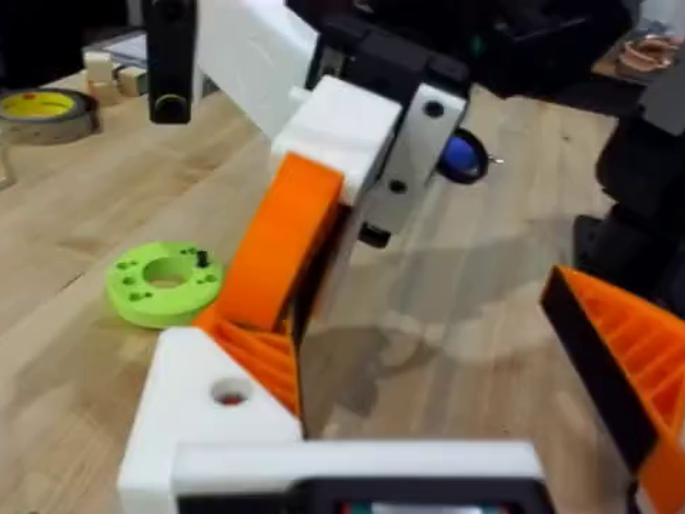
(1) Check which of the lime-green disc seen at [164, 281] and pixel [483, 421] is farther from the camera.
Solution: the lime-green disc seen at [164, 281]
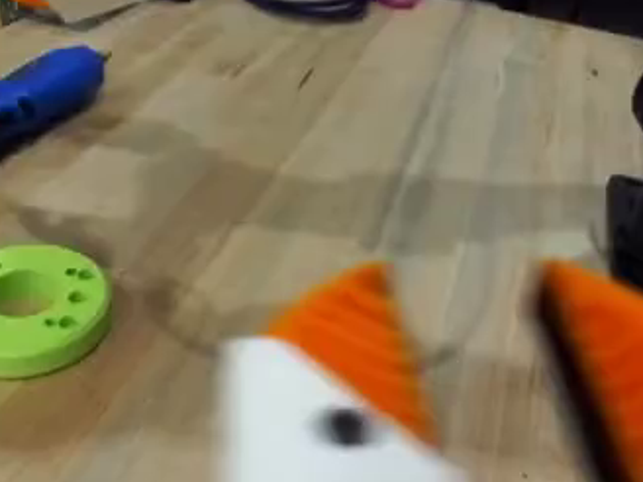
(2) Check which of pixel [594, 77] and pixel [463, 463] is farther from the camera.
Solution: pixel [594, 77]
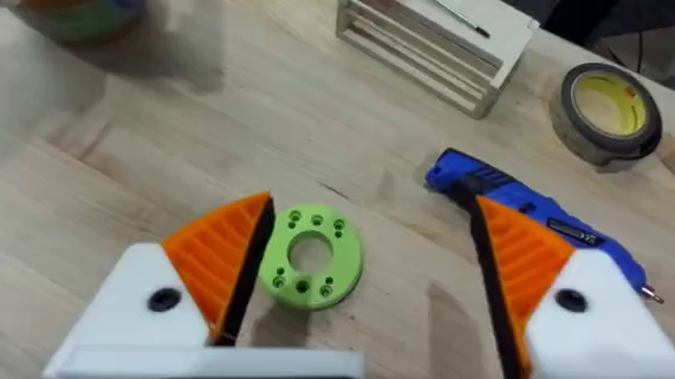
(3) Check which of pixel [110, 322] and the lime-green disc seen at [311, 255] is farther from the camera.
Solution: the lime-green disc seen at [311, 255]
